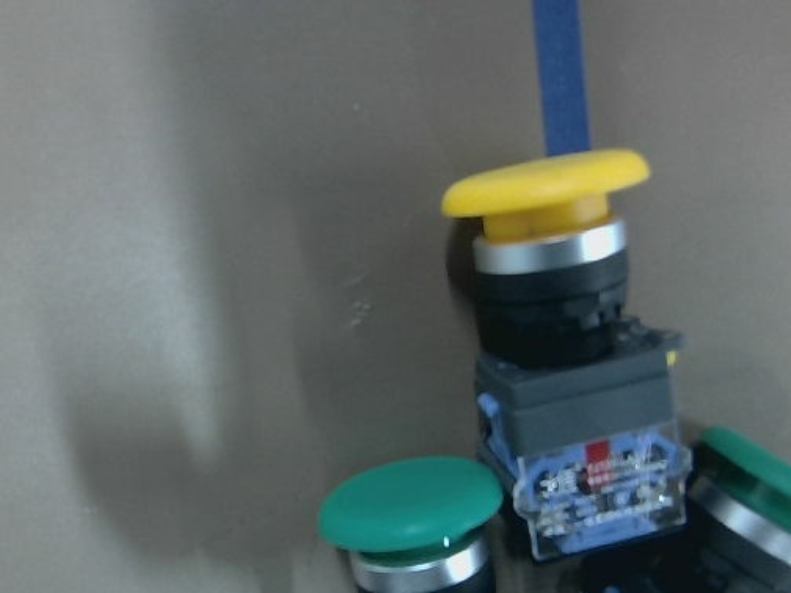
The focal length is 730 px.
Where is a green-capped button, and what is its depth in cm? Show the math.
Pixel: (419, 502)
Opposite edges: (319, 516), (501, 493)
Span in the image = sqrt((501 - 319)**2 + (516 - 493)**2) = 183 px
Actual span ~ 3.7 cm
Depth = focal length * actual span / span in the image = 730 * 3.7 / 183 = 14.8 cm
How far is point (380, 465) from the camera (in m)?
0.172
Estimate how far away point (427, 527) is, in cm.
14.0
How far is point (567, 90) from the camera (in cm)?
15.8
